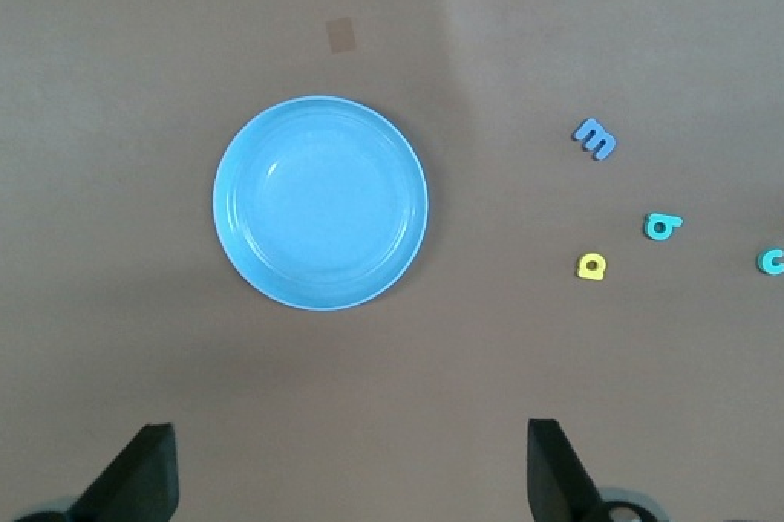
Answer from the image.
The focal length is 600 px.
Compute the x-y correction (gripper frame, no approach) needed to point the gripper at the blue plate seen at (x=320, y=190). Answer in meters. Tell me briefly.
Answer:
You'd move 0.058 m to the left and 0.044 m up.
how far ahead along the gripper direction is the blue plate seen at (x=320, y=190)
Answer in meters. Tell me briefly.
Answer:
0.404 m ahead.
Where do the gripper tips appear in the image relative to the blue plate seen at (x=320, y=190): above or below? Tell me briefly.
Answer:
In the image, the gripper tips are below the blue plate seen at (x=320, y=190).
